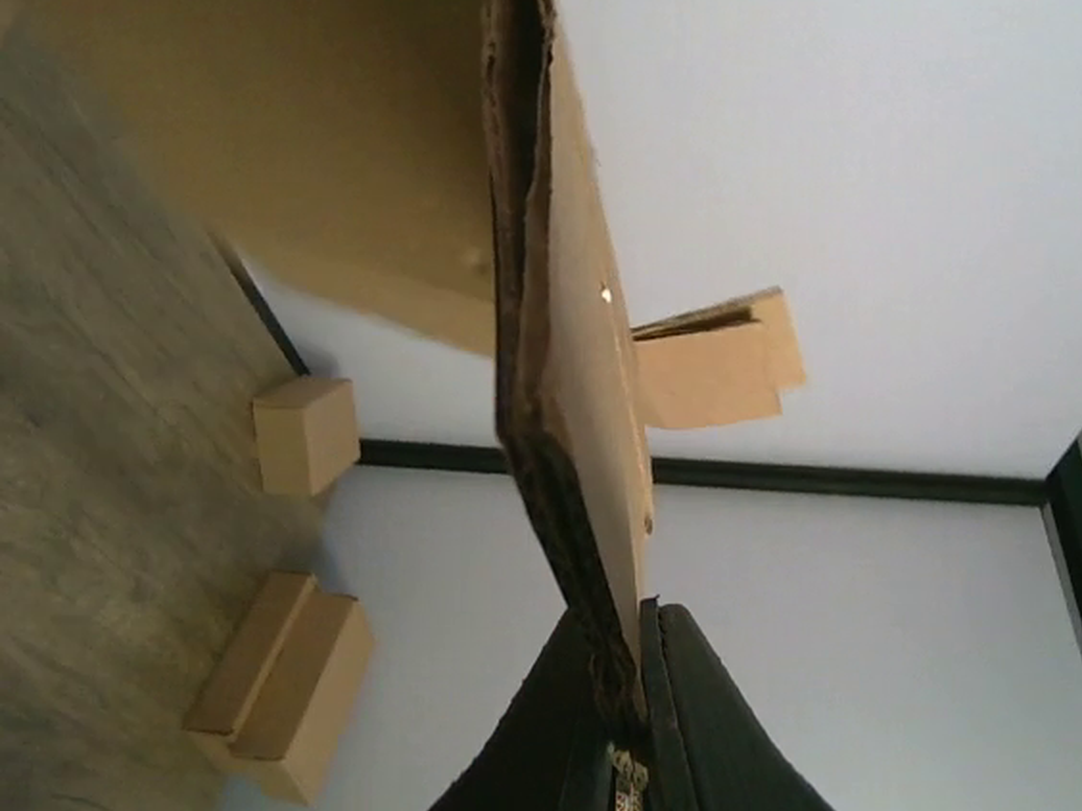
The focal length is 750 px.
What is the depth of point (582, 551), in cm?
6.7
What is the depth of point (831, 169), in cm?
62.9
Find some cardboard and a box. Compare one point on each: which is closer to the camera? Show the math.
Cardboard: pixel (288, 739), depth ≈ 71.0 cm
Box: pixel (304, 418), depth ≈ 79.2 cm
Comparison: 71.0 < 79.2
Closer: cardboard
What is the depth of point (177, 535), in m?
0.69
